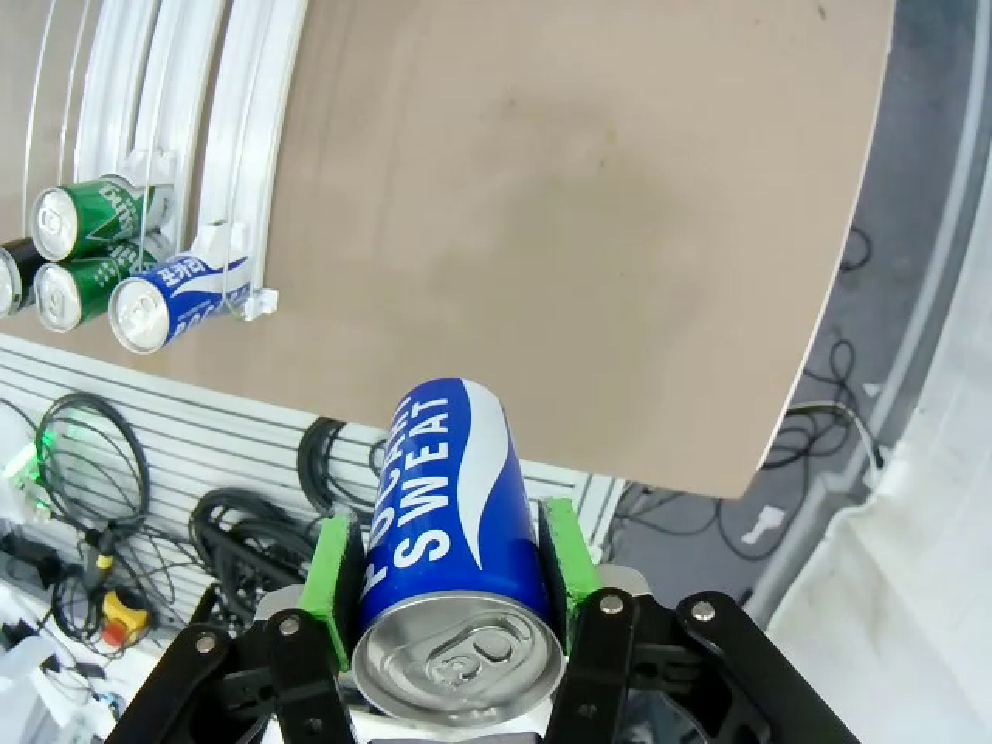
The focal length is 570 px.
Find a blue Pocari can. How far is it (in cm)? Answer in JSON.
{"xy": [459, 650], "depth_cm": 11.1}
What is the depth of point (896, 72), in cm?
111.6
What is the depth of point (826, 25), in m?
0.352
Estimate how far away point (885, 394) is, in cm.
144.4
